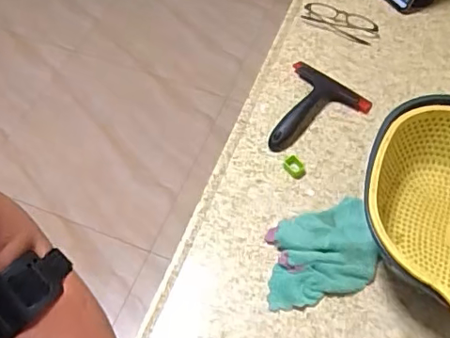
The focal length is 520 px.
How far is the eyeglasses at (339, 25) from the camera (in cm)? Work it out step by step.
Edge pixels: (303, 6), (379, 37)
Real span ~ 14.3 cm
Span in the image = sqrt((379 - 303)**2 + (37 - 6)**2) = 82 px
Distance = focal length * real span / span in the image = 520 * 14.3 / 82 = 90.7 cm
